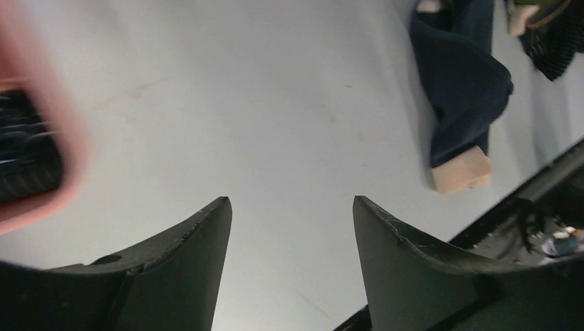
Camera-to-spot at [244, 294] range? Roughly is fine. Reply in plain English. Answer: From the lens, the spot at [244, 294] is about 28 centimeters away.
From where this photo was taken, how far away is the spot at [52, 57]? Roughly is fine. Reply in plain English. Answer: The range from the camera to the spot at [52, 57] is 20 centimeters.
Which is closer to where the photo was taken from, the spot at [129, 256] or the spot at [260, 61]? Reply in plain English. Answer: Between the spot at [129, 256] and the spot at [260, 61], the one that comes first in depth is the spot at [129, 256].
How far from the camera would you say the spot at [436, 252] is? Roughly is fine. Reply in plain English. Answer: The camera's distance to the spot at [436, 252] comes out to 8 centimeters.
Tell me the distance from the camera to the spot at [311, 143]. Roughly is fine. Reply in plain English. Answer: Relative to the camera, the spot at [311, 143] sits at a depth of 29 centimeters.
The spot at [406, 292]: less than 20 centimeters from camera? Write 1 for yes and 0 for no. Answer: 1
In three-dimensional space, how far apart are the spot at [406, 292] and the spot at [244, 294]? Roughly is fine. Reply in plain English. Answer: As the crow flies, the spot at [406, 292] to the spot at [244, 294] is 24 centimeters.
